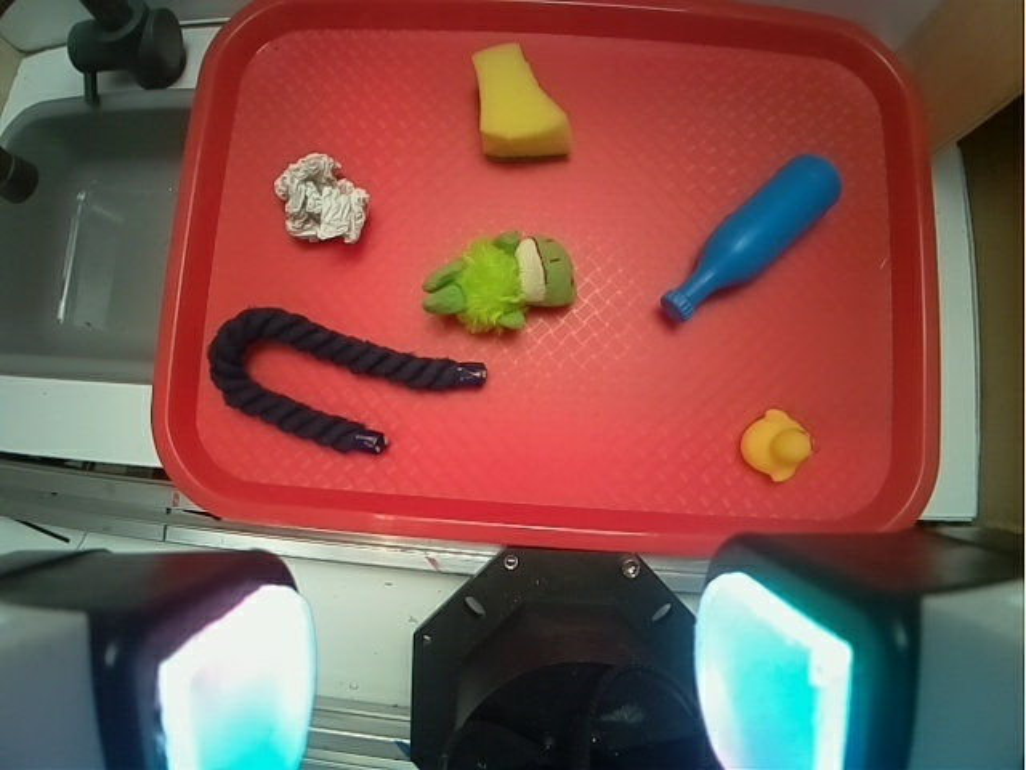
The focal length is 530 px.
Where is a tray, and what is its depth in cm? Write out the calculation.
Location: (896, 209)
Opposite edges: (167, 279), (935, 279)
Apparent size = 935 - 167 = 768 px
True size ≈ 41.9 cm
Depth = focal length × true size / apparent size = 530 × 41.9 / 768 = 28.9 cm
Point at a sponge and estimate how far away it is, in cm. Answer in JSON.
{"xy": [520, 105], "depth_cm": 26.9}
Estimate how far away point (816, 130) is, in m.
0.29
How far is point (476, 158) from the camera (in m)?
0.29
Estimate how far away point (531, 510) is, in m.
0.28
